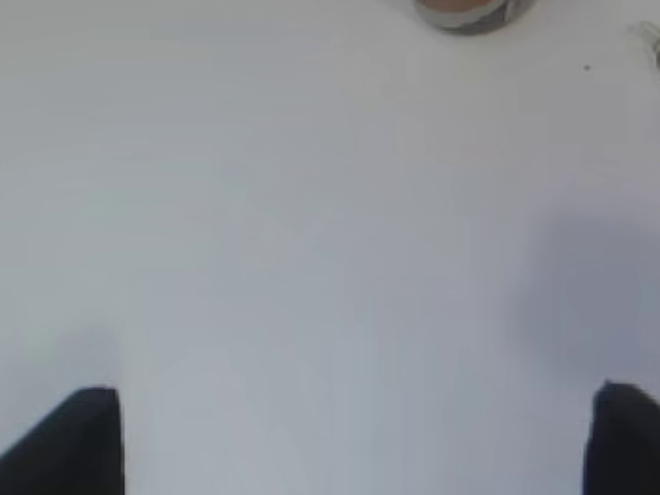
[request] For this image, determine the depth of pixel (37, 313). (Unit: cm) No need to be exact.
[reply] 40 centimetres
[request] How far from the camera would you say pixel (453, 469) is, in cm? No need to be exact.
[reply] 37 centimetres
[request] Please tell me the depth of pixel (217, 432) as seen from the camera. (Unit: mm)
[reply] 380 millimetres
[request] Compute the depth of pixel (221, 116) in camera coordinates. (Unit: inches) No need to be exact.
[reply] 17 inches
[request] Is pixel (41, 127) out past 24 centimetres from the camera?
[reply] yes
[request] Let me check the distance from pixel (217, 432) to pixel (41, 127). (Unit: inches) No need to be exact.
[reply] 6 inches
